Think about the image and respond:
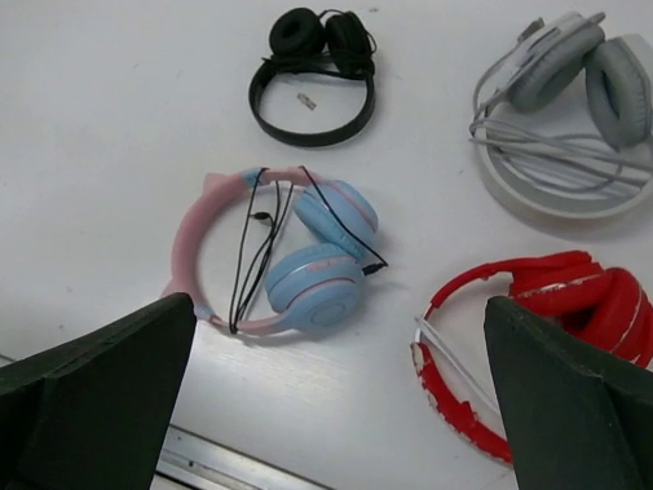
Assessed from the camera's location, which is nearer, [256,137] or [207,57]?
[256,137]

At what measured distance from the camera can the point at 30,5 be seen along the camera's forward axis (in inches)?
29.03

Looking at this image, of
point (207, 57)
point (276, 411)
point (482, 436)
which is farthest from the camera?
point (207, 57)

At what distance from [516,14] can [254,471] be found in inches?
23.89

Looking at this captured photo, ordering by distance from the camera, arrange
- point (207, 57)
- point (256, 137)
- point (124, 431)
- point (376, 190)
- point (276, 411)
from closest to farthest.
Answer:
point (124, 431), point (276, 411), point (376, 190), point (256, 137), point (207, 57)

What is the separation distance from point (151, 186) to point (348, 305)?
0.282 meters

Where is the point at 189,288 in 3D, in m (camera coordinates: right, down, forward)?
(-0.138, 0.044, 0.522)

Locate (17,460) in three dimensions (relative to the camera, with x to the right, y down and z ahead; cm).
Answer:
(-4.5, 3.2, 7.7)

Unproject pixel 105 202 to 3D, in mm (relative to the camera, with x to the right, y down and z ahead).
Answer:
(-250, -49, 588)

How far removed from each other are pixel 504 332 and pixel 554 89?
1.633 feet

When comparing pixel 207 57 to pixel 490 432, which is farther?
pixel 207 57

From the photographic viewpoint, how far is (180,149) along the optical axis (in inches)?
23.83

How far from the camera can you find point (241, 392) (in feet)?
1.586

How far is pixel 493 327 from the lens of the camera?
0.453 feet

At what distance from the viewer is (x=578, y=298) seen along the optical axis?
15.76 inches

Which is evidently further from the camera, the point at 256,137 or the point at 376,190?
the point at 256,137

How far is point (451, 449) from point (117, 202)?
0.440m

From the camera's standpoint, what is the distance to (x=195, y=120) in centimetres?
62.0

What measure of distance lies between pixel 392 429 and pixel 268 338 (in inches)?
5.76

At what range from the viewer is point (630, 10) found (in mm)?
608

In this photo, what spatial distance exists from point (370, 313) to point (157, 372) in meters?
0.382

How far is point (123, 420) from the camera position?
0.357ft

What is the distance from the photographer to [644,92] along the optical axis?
0.461 m
